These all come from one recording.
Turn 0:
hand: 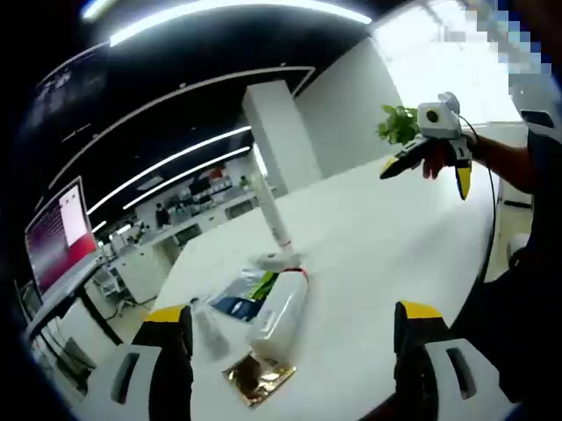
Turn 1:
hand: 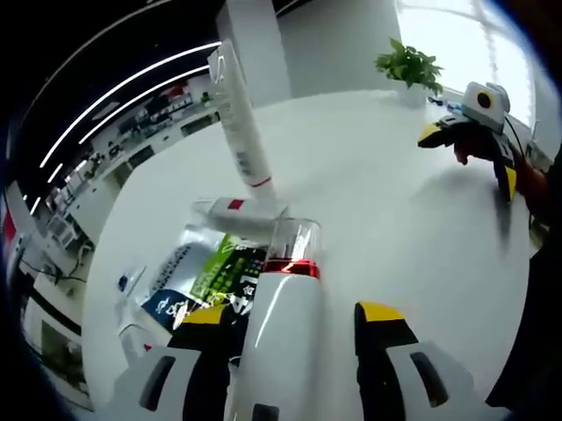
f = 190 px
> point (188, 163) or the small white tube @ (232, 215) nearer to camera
It looks like the small white tube @ (232, 215) is nearer.
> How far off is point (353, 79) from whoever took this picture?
It's roughly 2.088 m from the lens.
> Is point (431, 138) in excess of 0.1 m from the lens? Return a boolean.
true
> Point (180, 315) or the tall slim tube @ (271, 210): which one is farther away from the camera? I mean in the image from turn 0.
I think the tall slim tube @ (271, 210).
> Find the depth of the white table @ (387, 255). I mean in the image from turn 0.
0.264 m, roughly.
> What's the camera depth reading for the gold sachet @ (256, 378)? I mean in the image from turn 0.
Estimated at 0.140 m.
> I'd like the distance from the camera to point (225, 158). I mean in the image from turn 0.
The depth is 5.107 m.
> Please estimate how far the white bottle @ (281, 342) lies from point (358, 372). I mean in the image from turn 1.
Straight line: 0.059 m.
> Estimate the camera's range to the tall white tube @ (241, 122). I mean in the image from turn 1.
I'd estimate 0.152 m.
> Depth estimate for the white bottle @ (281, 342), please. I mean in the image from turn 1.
Depth: 0.080 m.
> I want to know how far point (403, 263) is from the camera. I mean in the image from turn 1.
Looks like 0.136 m.
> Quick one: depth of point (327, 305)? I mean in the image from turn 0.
The camera is 0.221 m from point (327, 305).
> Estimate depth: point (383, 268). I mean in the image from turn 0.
Around 0.242 m.
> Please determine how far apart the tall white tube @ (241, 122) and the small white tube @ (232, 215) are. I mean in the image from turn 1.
~0.091 m
